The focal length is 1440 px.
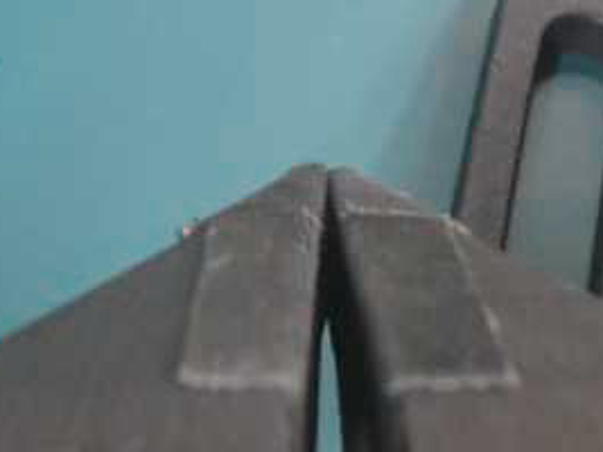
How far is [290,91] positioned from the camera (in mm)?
273

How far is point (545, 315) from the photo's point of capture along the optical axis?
85mm

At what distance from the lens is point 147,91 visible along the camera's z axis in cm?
27.0

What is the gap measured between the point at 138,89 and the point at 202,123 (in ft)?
0.047

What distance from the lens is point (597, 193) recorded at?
26.9 cm

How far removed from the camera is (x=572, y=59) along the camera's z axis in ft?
0.945

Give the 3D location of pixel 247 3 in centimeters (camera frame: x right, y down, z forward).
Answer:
(-1.1, -4.4, 28.4)

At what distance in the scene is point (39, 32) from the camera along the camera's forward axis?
0.902ft

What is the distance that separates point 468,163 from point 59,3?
86 millimetres

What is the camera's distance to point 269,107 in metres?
0.271

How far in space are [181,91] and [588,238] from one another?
131 mm

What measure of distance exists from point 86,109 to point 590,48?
101mm

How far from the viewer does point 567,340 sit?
0.267 ft

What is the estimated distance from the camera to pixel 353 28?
28.4 cm

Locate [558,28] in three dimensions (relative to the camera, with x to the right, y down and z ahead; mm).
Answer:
(51, -39, 286)

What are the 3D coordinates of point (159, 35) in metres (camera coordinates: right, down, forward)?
(-0.028, -0.037, 0.278)
